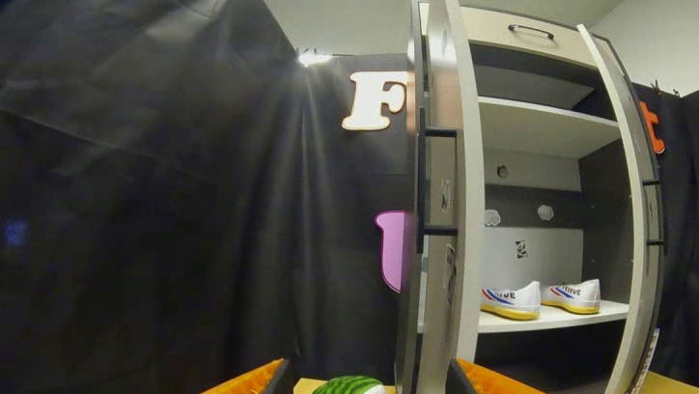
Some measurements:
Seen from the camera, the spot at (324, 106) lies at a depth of 1.147 metres.
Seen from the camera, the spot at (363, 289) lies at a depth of 0.963 metres.
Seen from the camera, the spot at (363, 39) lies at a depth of 1.240 metres.
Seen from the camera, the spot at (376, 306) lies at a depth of 0.943 metres.
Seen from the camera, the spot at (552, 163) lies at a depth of 0.706 metres.
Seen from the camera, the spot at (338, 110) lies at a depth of 1.133 metres.
